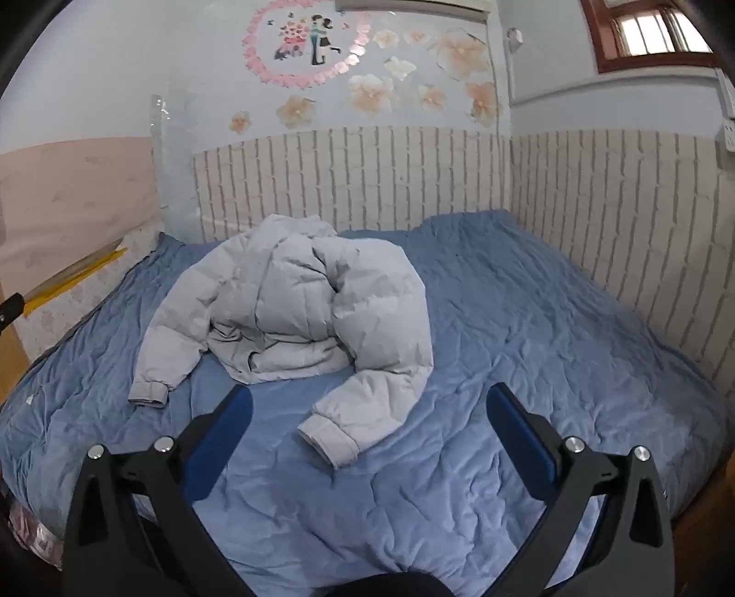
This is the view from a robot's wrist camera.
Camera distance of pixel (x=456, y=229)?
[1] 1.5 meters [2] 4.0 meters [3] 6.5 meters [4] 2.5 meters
[1]
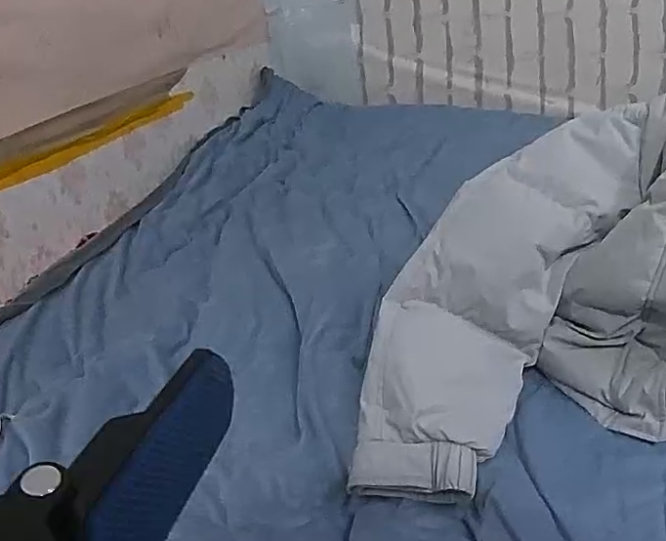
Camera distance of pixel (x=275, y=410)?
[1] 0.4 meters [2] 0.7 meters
[2]
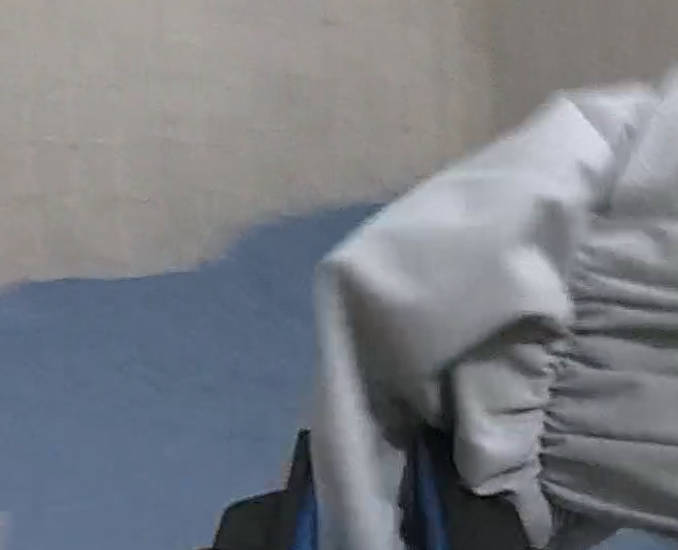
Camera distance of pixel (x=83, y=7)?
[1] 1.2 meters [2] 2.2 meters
[1]
